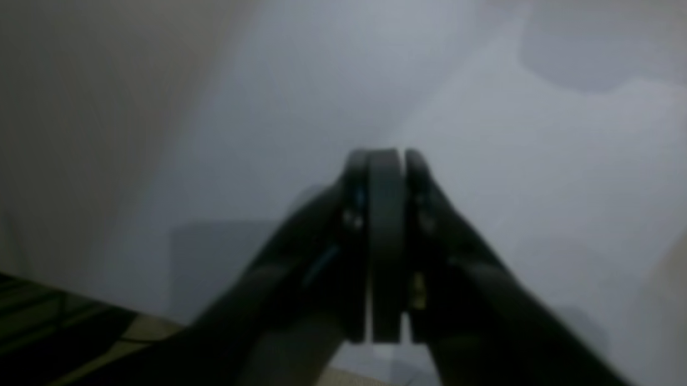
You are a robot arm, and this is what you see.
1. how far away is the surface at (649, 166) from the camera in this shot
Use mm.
145 mm
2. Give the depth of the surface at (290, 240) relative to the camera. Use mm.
87 mm
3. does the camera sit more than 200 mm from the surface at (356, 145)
no
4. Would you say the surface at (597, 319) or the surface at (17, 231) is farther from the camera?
the surface at (17, 231)
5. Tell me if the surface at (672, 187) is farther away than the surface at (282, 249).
yes
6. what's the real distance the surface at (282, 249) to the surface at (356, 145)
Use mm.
92 mm
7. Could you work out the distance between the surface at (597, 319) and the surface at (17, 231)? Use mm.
245 mm
